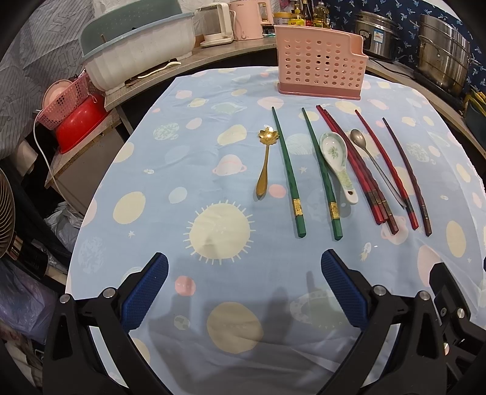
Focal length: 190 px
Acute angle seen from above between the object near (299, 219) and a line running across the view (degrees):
89°
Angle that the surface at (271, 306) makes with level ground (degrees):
0°
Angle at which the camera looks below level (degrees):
55°
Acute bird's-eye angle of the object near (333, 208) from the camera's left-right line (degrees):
87°
